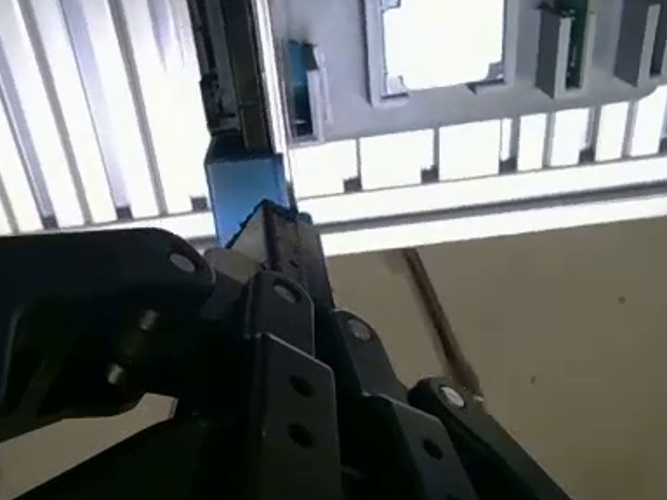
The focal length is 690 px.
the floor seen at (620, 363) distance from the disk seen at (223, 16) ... 152 centimeters
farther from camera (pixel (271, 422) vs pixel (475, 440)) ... pixel (475, 440)
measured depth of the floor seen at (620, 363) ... 151 centimeters
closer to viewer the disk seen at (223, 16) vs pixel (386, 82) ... the disk seen at (223, 16)
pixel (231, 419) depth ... 8 centimeters
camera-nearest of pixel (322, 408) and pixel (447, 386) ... pixel (322, 408)
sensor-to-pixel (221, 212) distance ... 18 centimeters
